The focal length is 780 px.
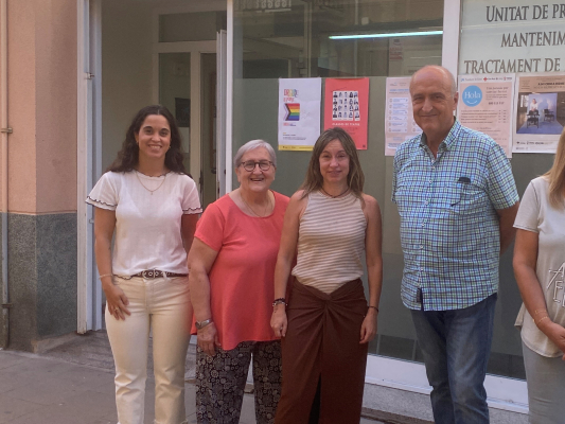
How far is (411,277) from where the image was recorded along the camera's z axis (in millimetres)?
3402

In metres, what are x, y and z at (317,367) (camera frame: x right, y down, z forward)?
(0.16, 0.71, 3.56)

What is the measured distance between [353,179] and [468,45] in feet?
5.69

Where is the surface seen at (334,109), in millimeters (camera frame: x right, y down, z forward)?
(354, -690, 5293)

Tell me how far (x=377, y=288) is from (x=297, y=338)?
1.40 feet

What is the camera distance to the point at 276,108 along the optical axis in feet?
18.3

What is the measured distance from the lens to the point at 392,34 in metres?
5.09

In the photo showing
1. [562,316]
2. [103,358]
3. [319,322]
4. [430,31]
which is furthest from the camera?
[103,358]

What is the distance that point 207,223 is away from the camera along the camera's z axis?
3716mm

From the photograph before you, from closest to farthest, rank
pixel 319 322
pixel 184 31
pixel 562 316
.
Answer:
1. pixel 562 316
2. pixel 319 322
3. pixel 184 31

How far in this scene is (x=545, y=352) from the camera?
303 cm

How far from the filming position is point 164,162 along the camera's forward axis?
405 cm

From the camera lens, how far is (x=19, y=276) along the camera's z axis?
638 centimetres

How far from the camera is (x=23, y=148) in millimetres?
6290

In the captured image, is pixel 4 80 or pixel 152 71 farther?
pixel 152 71

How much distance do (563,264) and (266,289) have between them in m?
1.41

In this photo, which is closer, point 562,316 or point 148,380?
point 562,316

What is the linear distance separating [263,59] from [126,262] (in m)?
2.29

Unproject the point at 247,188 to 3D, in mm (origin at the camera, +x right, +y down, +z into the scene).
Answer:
(-161, -111, 3712)

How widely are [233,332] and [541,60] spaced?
2.40 m

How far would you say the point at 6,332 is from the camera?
643 centimetres

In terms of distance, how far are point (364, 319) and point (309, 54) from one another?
247 centimetres

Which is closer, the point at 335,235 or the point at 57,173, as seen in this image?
the point at 335,235
